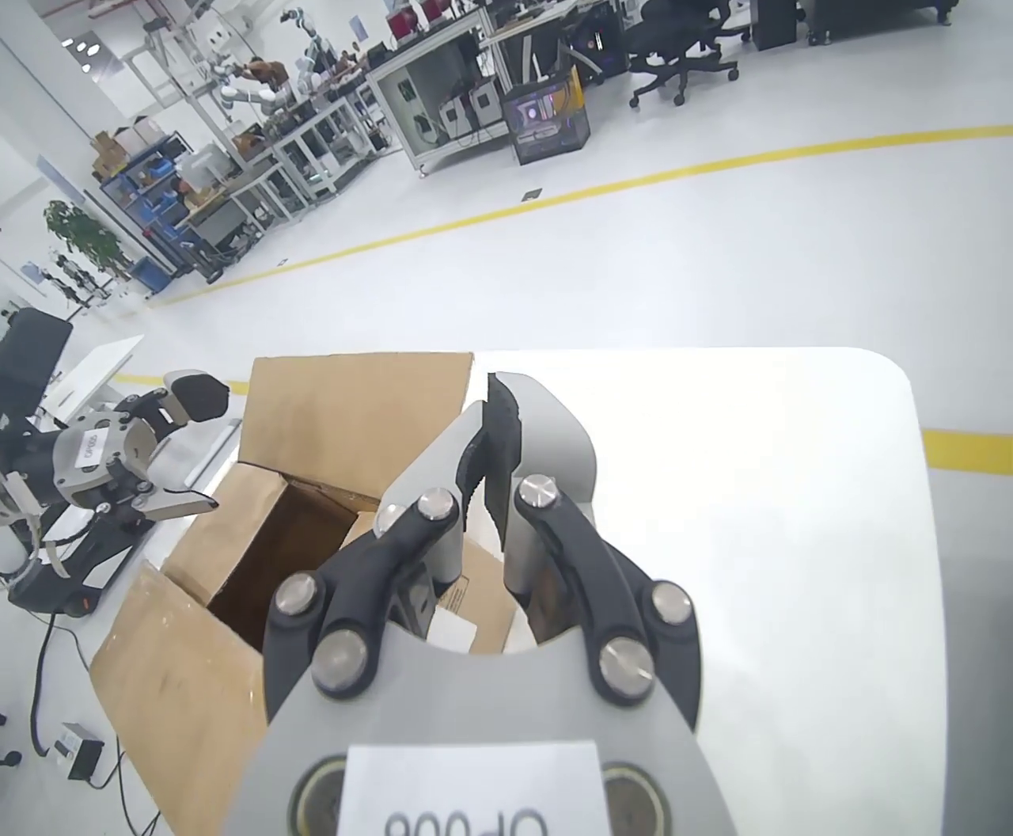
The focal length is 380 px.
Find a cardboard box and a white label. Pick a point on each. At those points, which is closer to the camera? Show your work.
Cardboard box: at (332, 431), depth ≈ 32.8 cm
White label: at (525, 788), depth ≈ 4.4 cm
Compare the depths: 4.4 < 32.8
Closer to the camera: white label
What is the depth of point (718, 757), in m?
0.238
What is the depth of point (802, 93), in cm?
187.9
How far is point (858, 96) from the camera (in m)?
1.664
